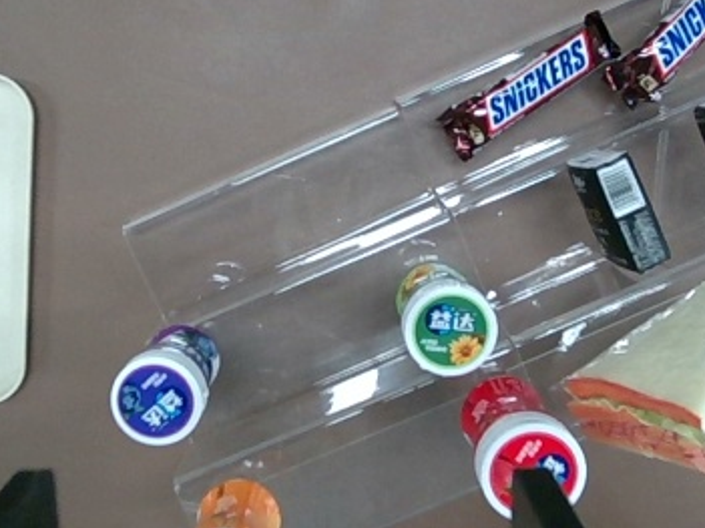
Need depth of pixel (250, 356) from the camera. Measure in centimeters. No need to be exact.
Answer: The estimated depth of pixel (250, 356) from the camera is 63 cm.
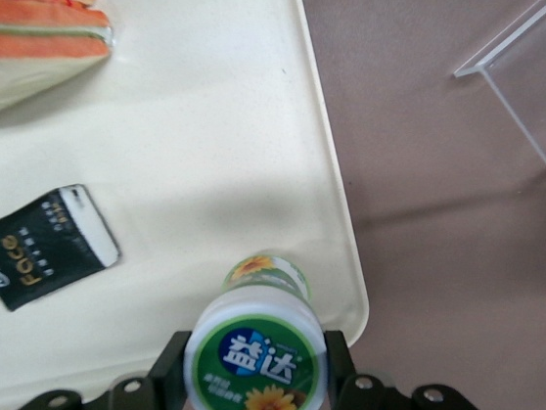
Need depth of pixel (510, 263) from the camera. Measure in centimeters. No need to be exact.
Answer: The estimated depth of pixel (510, 263) from the camera is 24 cm.
